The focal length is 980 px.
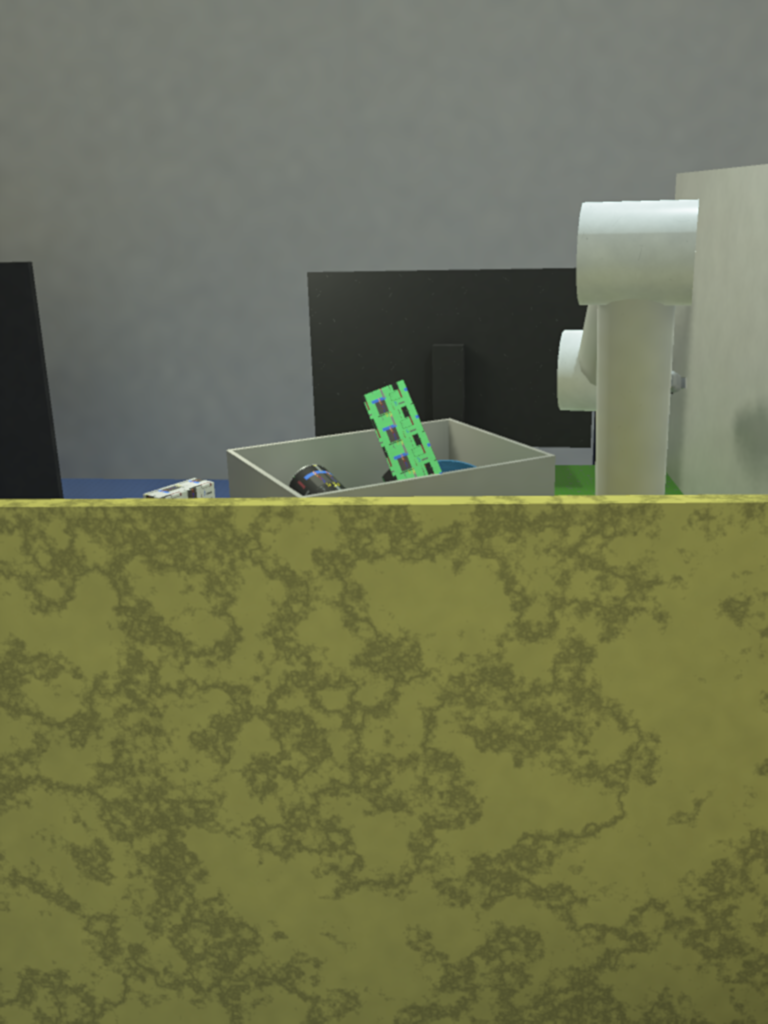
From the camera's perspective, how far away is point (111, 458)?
15.279 feet

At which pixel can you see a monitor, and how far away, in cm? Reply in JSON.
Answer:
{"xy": [447, 348], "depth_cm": 173.1}

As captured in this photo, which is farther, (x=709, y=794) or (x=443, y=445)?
(x=443, y=445)

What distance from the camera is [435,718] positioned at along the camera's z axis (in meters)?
0.787

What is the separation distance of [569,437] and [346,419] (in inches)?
16.28

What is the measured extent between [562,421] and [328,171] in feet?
9.032

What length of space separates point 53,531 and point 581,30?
149.08 inches

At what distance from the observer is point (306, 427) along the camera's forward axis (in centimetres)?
449.2

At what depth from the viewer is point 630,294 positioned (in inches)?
37.44

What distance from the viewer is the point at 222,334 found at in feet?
14.456

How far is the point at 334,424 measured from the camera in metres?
1.839

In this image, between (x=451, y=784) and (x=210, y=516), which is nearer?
(x=210, y=516)

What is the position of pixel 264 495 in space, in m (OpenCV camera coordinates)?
(-0.168, -0.023, 1.374)

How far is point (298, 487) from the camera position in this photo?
1.473 metres

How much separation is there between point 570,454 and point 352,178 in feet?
5.015

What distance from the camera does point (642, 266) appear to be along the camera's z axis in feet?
3.038

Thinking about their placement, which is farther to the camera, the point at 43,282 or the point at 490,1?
the point at 43,282

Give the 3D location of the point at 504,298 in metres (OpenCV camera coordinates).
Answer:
(0.212, -0.375, 1.714)
